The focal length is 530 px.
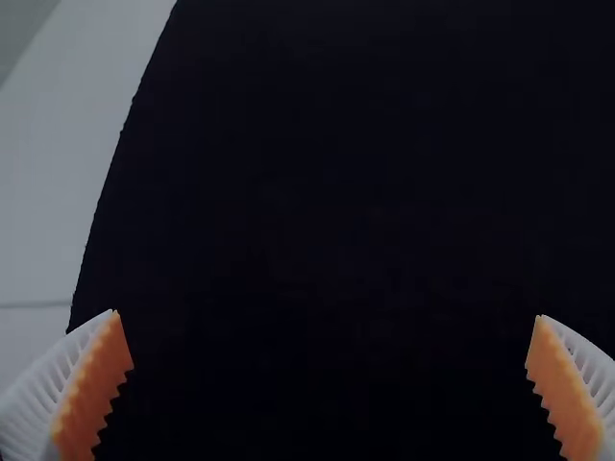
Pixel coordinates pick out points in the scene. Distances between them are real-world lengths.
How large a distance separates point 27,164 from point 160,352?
240mm

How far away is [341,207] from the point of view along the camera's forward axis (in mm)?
279

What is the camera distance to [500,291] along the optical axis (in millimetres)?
234

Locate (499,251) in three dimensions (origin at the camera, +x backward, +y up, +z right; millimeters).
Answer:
(-246, -5, 81)

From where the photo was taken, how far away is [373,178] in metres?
0.286

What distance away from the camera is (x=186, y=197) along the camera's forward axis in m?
0.303

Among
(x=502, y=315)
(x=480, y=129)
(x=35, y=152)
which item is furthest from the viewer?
(x=35, y=152)

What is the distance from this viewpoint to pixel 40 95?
1.410ft

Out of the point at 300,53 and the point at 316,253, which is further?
the point at 300,53

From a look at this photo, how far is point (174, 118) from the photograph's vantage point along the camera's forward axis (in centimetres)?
34.6

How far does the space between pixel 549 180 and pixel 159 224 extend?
0.221m

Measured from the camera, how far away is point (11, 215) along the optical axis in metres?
0.339

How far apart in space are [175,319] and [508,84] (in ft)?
0.799

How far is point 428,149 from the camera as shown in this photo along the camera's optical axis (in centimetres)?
29.1

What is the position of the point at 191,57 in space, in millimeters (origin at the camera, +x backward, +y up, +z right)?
(-383, 144, -110)

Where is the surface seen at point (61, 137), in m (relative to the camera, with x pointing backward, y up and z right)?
(-0.376, 0.084, -0.223)

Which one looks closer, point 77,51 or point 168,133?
point 168,133

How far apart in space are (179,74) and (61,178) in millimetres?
120

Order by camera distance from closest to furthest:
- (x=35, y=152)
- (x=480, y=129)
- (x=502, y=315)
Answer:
(x=502, y=315)
(x=480, y=129)
(x=35, y=152)

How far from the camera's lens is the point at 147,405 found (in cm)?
23.1

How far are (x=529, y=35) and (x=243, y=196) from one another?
0.233m

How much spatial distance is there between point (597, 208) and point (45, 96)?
470 mm

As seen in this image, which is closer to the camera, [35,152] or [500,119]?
[500,119]
